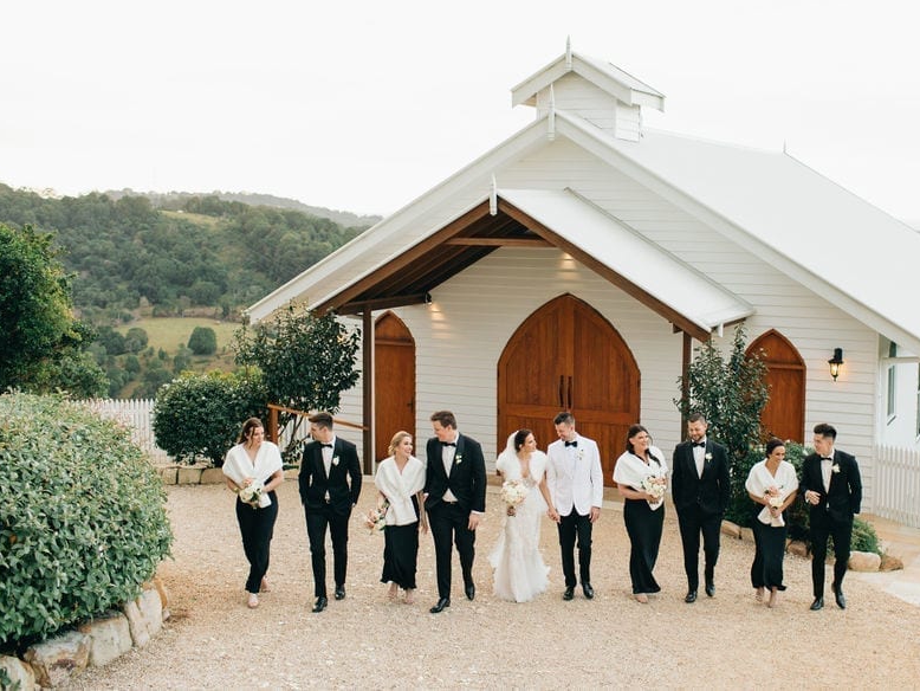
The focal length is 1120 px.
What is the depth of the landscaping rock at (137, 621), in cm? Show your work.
Endpoints: (130, 602), (143, 645)
Actual size ≈ 39.9 cm
Apparent size = √((143 - 130)² + (645 - 602)²) = 45 px
Distance from the camera = focal length × actual size / apparent size = 1120 × 39.9 / 45 = 993.1 cm
